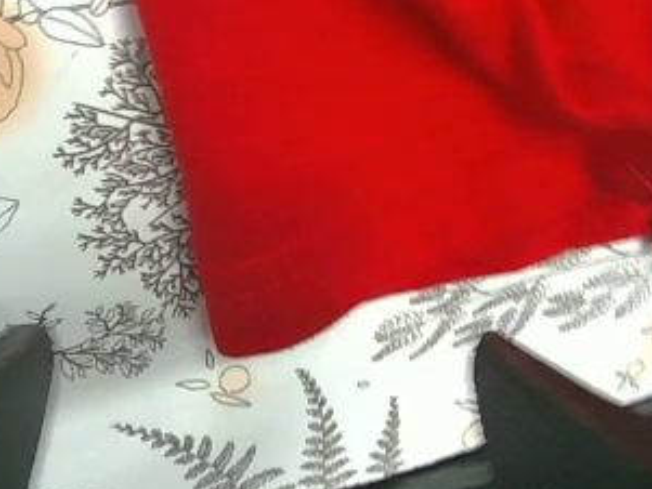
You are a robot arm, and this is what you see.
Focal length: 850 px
camera range to the point at x=115, y=291 - 17 centimeters
the point at x=397, y=126 depth - 18 centimeters
the point at x=92, y=245 camera range - 17 centimeters
distance from camera to the point at x=239, y=189 - 17 centimeters
distance the point at x=92, y=245 to the point at x=447, y=453 - 11 centimeters
Euclidean the point at x=397, y=126–the point at x=115, y=291 - 7 centimeters
